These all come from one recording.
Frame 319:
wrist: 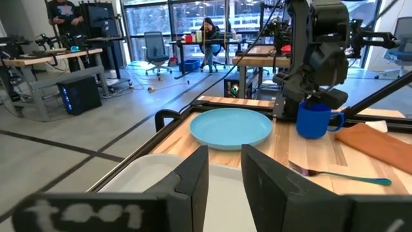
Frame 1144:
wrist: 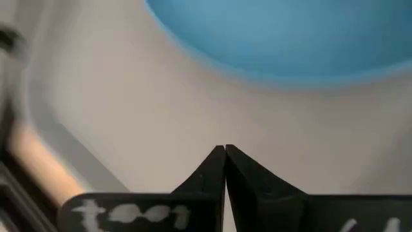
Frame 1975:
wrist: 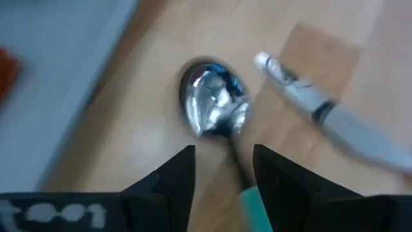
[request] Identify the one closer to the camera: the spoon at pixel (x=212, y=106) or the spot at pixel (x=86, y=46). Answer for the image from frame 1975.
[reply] the spoon at pixel (x=212, y=106)
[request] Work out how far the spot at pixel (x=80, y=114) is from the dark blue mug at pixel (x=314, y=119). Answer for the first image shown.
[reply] 3.7 meters
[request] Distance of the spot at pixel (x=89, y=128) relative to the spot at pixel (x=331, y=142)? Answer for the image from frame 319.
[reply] 3.1 meters
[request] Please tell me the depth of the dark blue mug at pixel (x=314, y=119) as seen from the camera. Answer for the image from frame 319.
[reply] 0.6 meters
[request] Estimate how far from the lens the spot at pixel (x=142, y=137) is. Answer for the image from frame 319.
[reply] 2.6 meters
